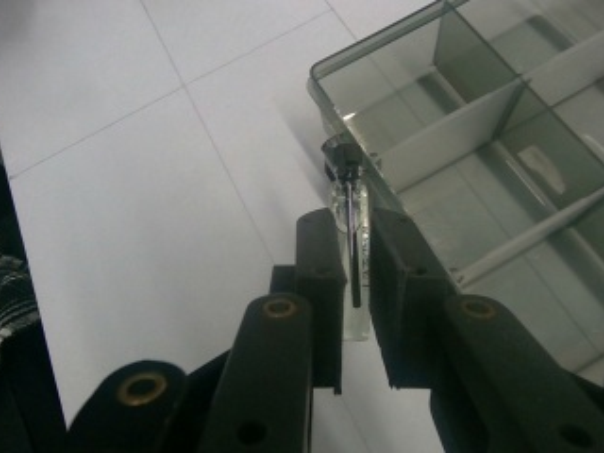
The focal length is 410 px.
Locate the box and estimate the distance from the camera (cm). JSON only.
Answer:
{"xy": [385, 48], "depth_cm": 16.7}

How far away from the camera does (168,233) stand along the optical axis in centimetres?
19.5

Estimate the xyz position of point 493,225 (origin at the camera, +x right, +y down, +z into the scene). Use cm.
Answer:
(8.0, 0.0, 17.0)

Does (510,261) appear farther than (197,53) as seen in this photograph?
No

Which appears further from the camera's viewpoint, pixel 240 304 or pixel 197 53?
pixel 197 53

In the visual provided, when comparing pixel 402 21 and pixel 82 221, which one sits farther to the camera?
pixel 82 221

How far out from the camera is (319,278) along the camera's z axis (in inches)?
2.75

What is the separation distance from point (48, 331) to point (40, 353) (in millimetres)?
26

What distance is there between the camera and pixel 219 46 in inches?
8.98

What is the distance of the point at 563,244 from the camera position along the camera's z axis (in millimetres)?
161

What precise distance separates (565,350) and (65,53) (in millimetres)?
297

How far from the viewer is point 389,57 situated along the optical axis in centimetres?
17.4

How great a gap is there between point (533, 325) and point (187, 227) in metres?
0.152

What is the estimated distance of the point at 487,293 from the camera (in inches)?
6.30

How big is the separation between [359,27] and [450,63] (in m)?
0.060

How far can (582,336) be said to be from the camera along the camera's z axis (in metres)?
0.150

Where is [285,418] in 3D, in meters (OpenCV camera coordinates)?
(-0.002, 0.022, 0.046)

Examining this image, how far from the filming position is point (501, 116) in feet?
0.527
